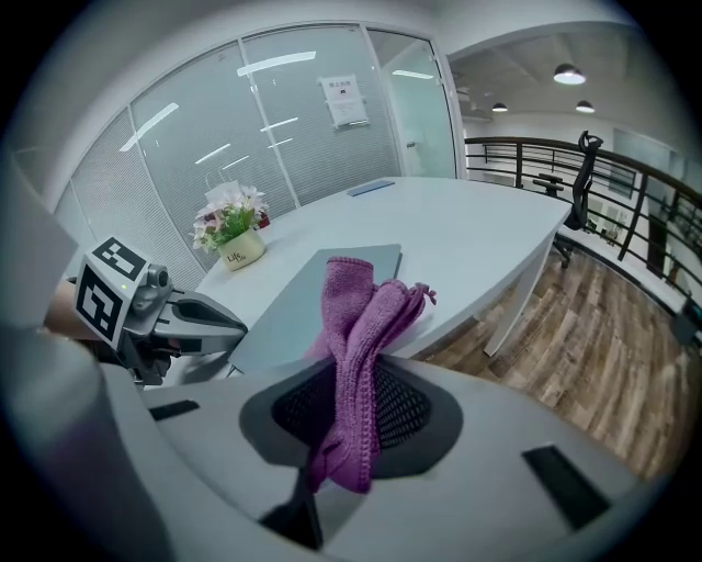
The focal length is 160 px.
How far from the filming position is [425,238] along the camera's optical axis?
0.257 meters

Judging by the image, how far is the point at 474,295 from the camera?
0.475 feet

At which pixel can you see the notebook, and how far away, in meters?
(291, 301), 0.204 meters

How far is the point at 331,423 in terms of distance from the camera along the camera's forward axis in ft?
0.287

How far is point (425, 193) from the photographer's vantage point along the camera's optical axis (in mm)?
481

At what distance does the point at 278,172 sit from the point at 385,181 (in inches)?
39.41

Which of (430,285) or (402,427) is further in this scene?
(430,285)

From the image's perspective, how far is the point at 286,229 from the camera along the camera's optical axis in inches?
22.71

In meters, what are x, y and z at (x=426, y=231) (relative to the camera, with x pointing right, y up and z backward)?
(0.130, 0.081, -0.276)

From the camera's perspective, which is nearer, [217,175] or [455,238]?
[455,238]

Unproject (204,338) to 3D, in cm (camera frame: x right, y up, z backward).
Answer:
(-15.3, -6.4, -13.1)

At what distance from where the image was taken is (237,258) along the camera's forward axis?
1.278ft

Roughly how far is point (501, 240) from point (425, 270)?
0.459 feet

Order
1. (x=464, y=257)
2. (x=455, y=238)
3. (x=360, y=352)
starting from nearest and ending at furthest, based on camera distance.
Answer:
1. (x=360, y=352)
2. (x=464, y=257)
3. (x=455, y=238)

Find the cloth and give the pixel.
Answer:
(357,328)

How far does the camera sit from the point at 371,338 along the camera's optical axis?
9.4cm

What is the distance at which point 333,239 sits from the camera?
356mm

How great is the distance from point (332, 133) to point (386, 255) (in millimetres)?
1639

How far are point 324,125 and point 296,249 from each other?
1514 mm
